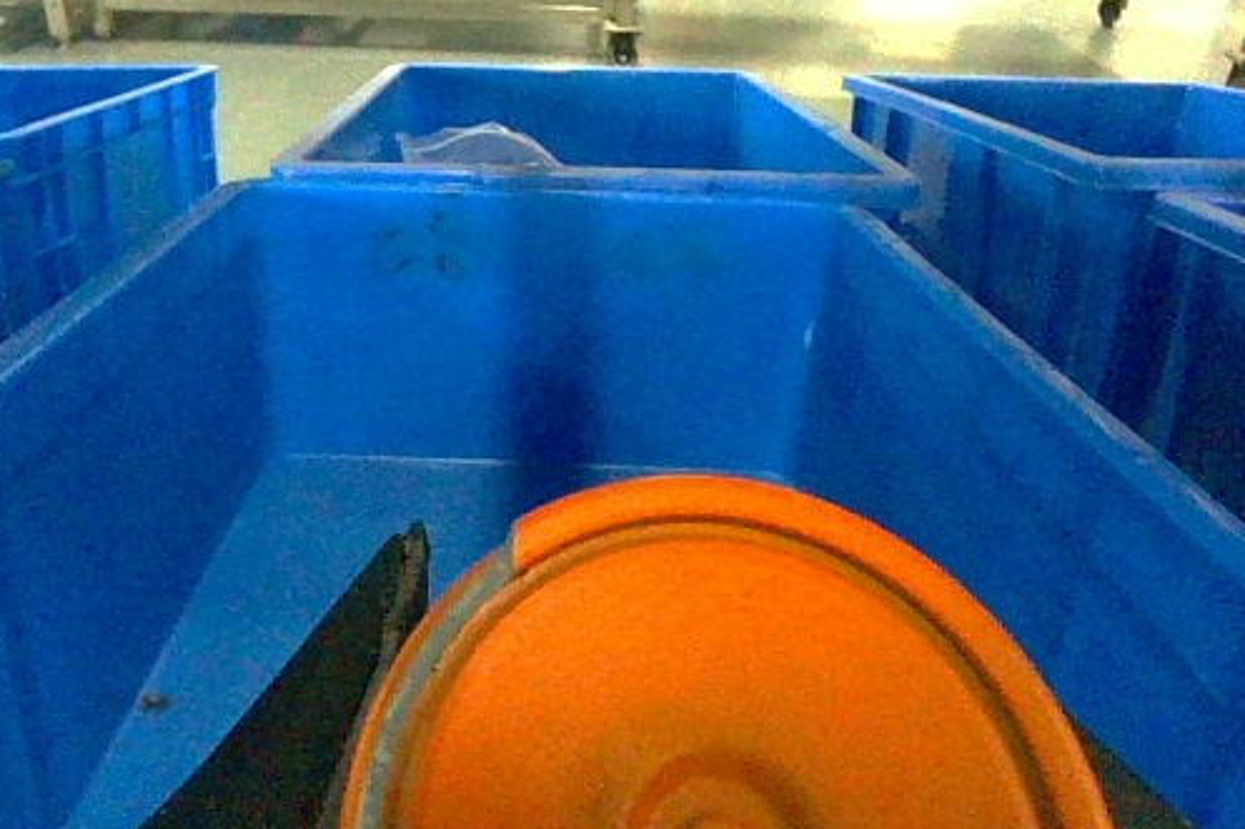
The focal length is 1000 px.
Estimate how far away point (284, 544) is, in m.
0.482
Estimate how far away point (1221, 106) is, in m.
0.904
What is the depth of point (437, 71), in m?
0.942
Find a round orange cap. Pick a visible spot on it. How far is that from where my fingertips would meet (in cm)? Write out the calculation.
Where the fingertips would meet: pixel (609, 561), depth ≈ 10.1 cm
Round orange cap: pixel (732, 715), depth ≈ 6.1 cm
Forward = object depth - fingertip depth = 6.1 - 10.1 = -4.0 cm
Right of the fingertips ≈ 0.4 cm
Down from the fingertips ≈ 0.0 cm
Distance = √(forward² + right² + down²) = √((-4.0)² + 0.4² + 0.0²) = 4.0 cm
